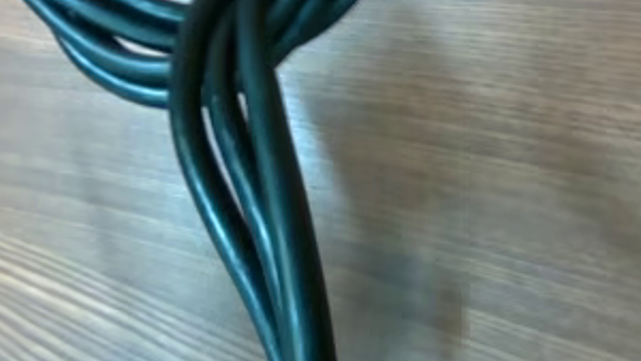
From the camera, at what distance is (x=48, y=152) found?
0.431 meters

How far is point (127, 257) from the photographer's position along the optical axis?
1.260 feet

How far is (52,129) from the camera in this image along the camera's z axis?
0.433 meters

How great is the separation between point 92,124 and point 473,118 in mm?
232

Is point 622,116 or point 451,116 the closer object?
point 622,116

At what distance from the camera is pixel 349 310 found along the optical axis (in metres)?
0.313

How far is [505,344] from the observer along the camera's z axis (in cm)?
27.7

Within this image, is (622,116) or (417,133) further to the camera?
(417,133)

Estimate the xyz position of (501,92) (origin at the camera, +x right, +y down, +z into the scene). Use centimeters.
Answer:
(7.7, -3.7, 29.8)

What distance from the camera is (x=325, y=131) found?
1.106 ft

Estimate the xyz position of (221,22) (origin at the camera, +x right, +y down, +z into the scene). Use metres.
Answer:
(-0.017, -0.027, 0.122)

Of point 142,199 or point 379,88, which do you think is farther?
point 142,199

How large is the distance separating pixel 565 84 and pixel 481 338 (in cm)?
11.0

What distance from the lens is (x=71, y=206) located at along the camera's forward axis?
1.353 ft

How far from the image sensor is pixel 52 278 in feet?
1.343

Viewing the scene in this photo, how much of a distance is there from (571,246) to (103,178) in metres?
0.262

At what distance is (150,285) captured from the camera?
1.221ft

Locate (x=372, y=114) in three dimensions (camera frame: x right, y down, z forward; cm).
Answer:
(2.4, -3.1, 32.6)

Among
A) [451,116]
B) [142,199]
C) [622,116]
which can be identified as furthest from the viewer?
[142,199]

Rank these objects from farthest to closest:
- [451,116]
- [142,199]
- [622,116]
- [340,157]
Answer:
[142,199] → [340,157] → [451,116] → [622,116]

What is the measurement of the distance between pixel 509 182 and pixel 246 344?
14.7cm

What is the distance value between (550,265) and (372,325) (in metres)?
0.081
